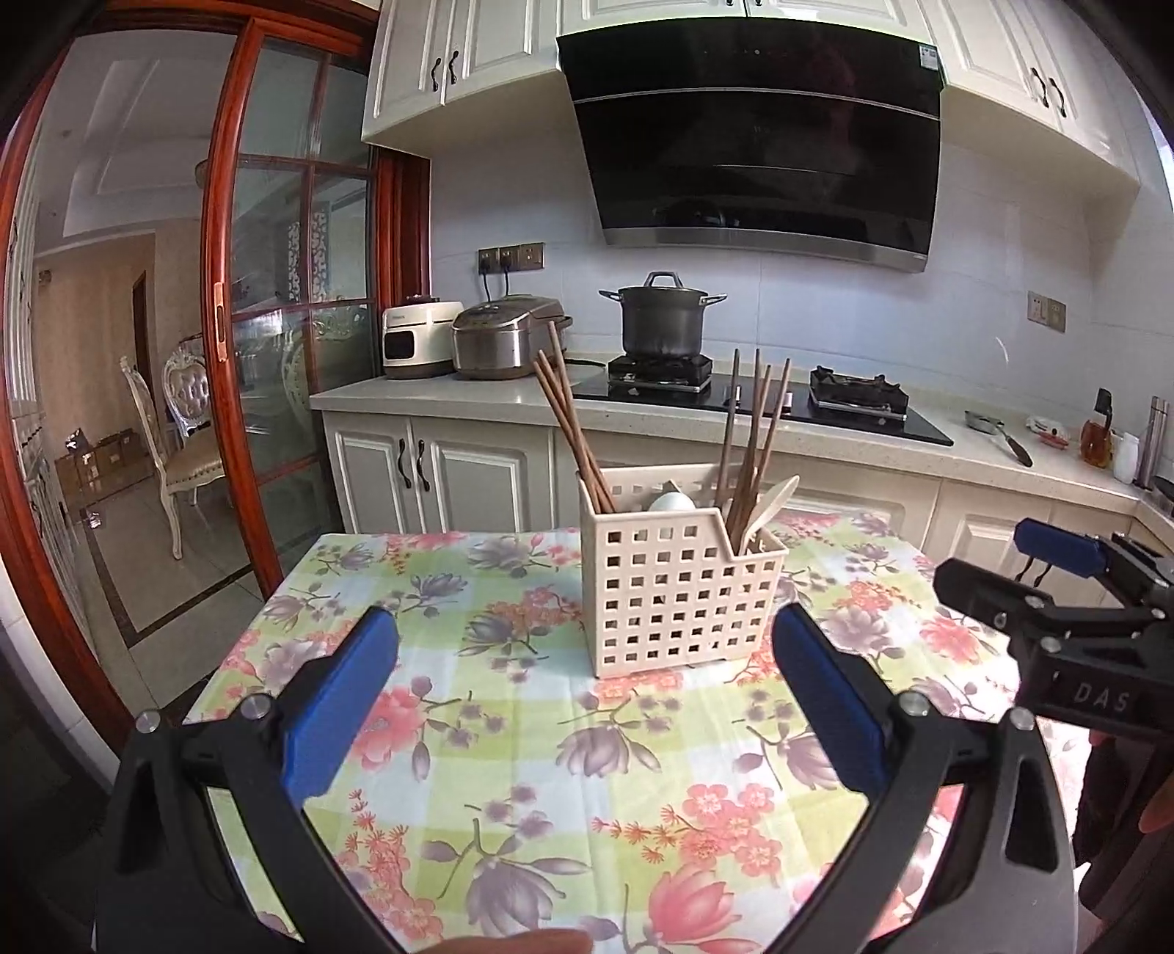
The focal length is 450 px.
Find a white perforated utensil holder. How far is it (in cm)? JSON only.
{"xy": [670, 594], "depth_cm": 30.8}
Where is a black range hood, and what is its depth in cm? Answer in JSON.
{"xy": [723, 130], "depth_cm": 79.5}
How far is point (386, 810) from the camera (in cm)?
21.1
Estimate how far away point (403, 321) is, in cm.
118.0
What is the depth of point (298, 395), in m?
1.25
